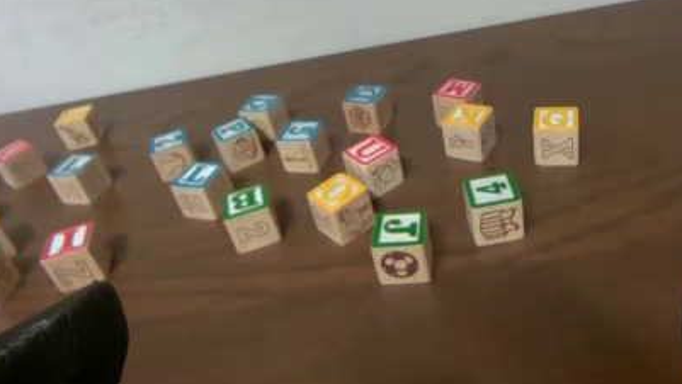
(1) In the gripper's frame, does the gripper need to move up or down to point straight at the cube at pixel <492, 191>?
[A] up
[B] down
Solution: B
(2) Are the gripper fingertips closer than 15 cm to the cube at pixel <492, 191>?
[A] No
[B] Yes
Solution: A
